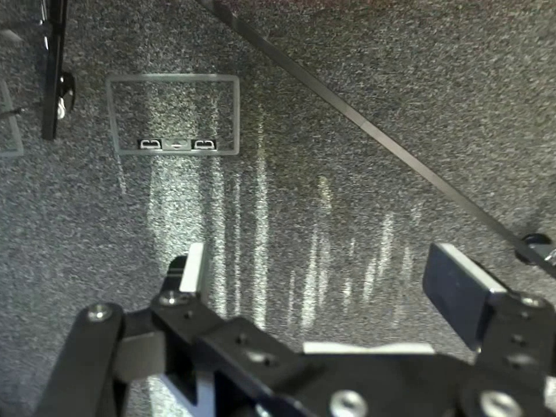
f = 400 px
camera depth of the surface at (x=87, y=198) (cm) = 111.7
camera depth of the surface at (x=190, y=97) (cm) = 101.0
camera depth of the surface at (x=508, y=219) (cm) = 125.0
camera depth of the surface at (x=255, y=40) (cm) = 94.5
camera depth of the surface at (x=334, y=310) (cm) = 137.4
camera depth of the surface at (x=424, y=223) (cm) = 123.7
